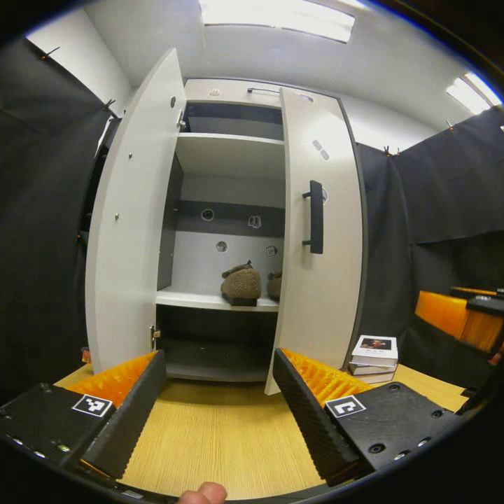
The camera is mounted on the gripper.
[INFO] the shoe located at (240,288) real width: 7.7 cm
[INFO] the shoe located at (240,288) camera distance: 42.2 cm
